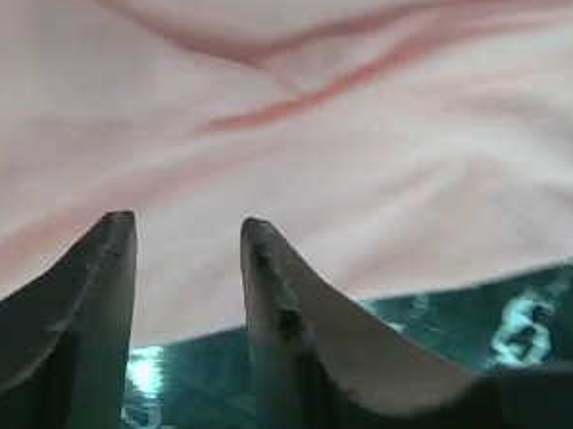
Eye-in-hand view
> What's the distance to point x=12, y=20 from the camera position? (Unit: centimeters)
17.5 cm
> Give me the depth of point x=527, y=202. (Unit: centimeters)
27.9 cm
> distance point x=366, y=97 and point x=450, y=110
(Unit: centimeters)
3.2 cm
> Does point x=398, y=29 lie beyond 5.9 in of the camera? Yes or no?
Yes
